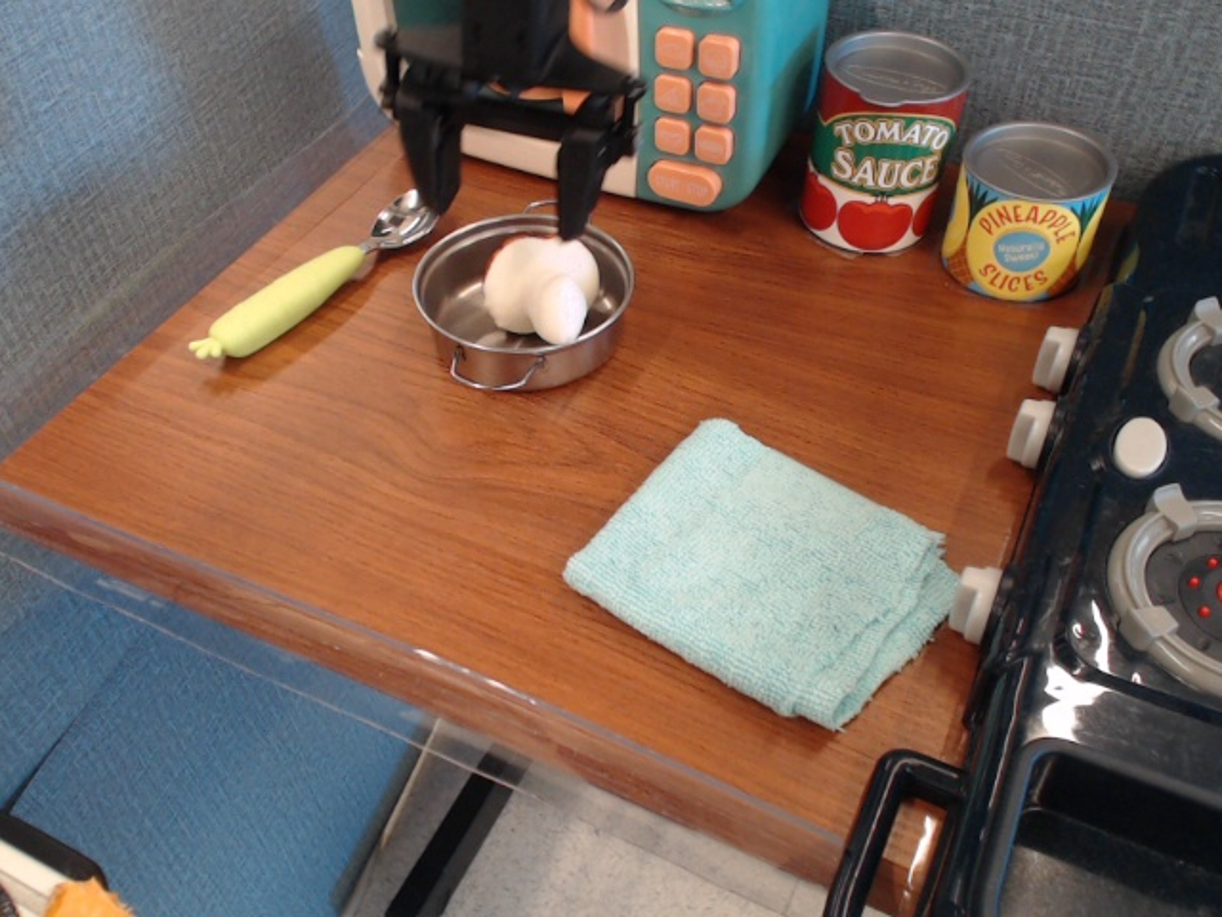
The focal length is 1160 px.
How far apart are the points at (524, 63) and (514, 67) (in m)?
0.004
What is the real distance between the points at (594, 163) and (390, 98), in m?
0.09
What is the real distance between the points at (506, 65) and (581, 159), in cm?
4.3
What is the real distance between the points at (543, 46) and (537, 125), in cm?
3.1
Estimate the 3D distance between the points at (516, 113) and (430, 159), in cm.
3.9
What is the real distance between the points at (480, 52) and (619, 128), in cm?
5.8
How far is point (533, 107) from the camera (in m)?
0.44
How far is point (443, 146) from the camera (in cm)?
46.0
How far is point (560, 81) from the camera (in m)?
0.42
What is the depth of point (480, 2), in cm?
40.5
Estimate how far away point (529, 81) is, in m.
0.42
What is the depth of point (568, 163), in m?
0.44
